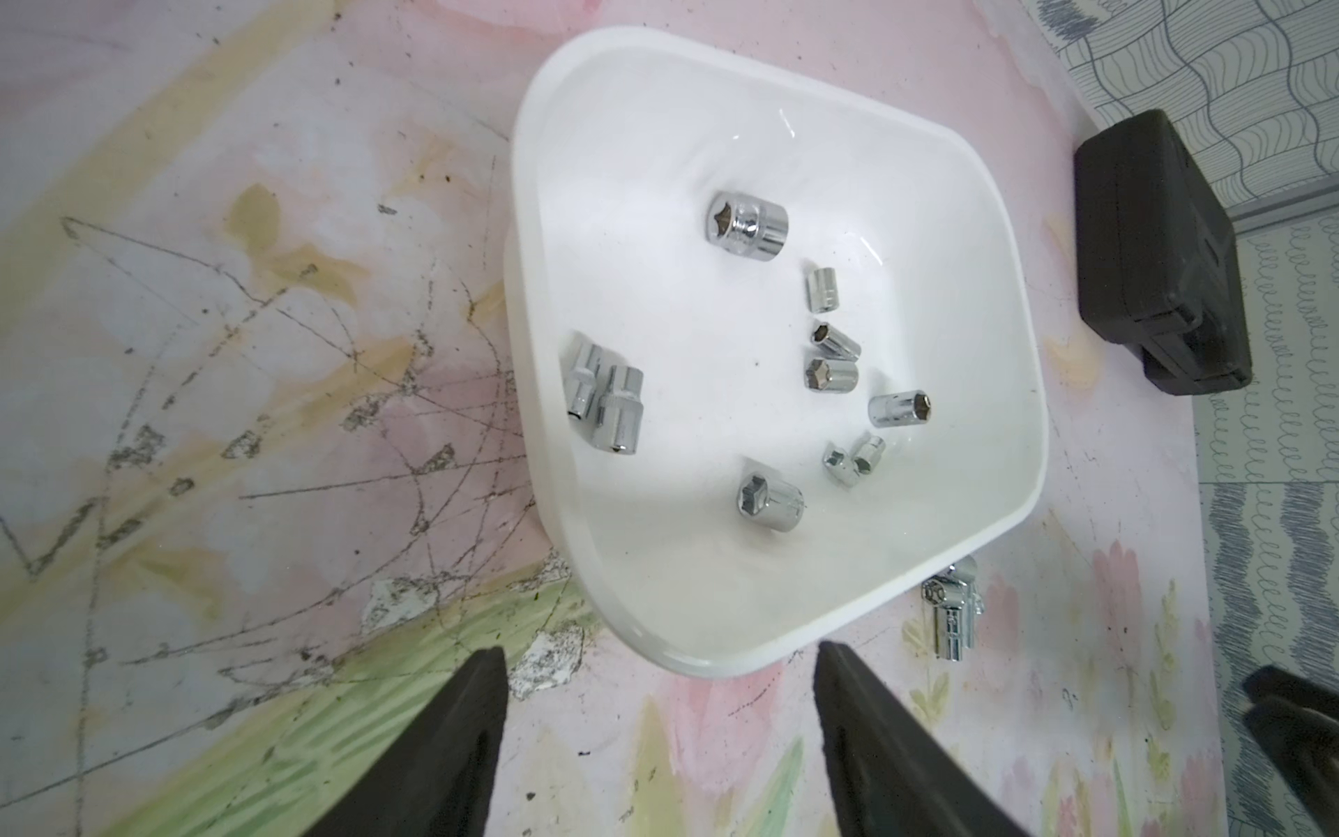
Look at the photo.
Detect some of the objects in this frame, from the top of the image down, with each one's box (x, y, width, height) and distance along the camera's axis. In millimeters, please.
white plastic tray: [506, 29, 541, 648], 201 mm
black plastic case: [1075, 111, 177, 284], 376 mm
silver metal socket: [705, 192, 84, 69], 203 mm
silver metal socket: [806, 267, 33, 47], 241 mm
silver metal socket: [810, 322, 51, 39], 236 mm
silver metal socket: [564, 339, 39, 81], 174 mm
silver metal socket: [805, 358, 53, 35], 232 mm
silver metal socket: [592, 365, 51, 90], 179 mm
silver metal socket: [868, 390, 63, 38], 245 mm
silver metal socket: [850, 433, 36, 44], 242 mm
silver metal socket: [823, 443, 37, 45], 232 mm
silver metal socket: [736, 472, 68, 60], 201 mm

